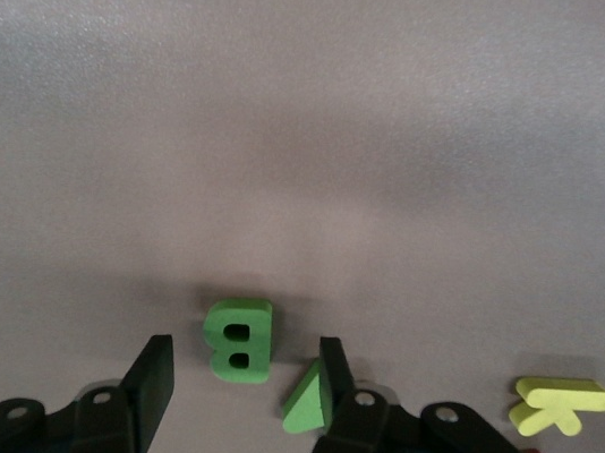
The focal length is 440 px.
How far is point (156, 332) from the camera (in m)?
0.169
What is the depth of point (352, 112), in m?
0.148
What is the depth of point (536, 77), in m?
0.145
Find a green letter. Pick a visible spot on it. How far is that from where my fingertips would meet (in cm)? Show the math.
Where the fingertips would meet: at (244, 374), depth ≈ 16.4 cm
Green letter: at (237, 327), depth ≈ 16.7 cm
Forward = object depth - fingertip depth = 16.7 - 16.4 = 0.3 cm
Right of the fingertips ≈ -0.3 cm
Down from the fingertips ≈ -1.7 cm
Distance = sqrt(forward^2 + right^2 + down^2) = sqrt(0.3^2 + (-0.3)^2 + (-1.7)^2) = 1.8 cm
